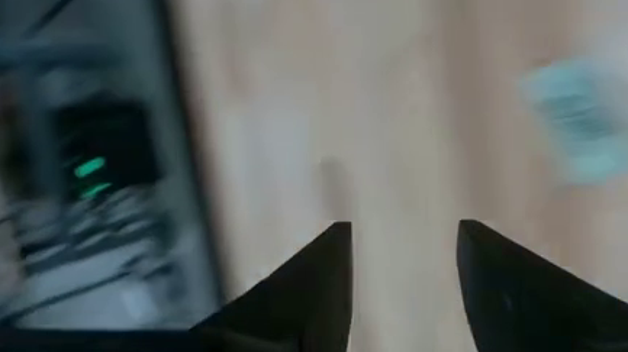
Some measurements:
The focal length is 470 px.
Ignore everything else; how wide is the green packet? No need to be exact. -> about 30 mm
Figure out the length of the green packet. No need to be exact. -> about 60 mm
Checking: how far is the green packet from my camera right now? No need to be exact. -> about 220 mm
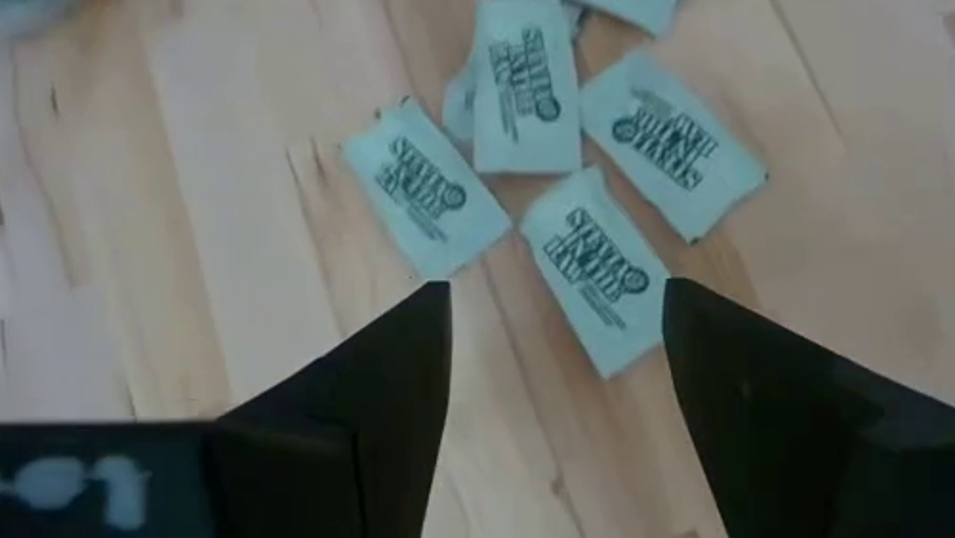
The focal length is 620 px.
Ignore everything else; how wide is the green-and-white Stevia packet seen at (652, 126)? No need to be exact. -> about 33 mm
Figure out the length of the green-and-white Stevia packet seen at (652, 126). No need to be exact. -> about 59 mm
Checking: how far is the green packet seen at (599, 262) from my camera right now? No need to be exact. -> about 195 mm
